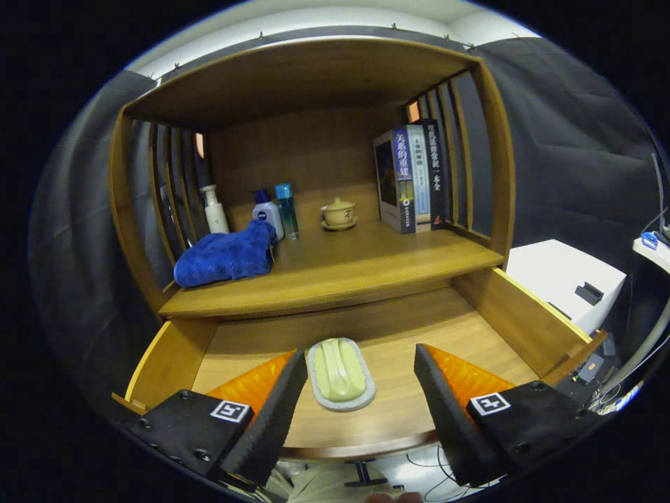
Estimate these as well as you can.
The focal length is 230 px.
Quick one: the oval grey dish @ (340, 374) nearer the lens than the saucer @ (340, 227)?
yep

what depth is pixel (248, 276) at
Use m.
about 0.357 metres

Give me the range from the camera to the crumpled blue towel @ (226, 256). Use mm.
about 332 millimetres

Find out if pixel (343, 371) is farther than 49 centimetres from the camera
nope

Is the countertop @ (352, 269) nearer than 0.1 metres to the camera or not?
nope

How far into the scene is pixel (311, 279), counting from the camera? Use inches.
about 12.5 inches

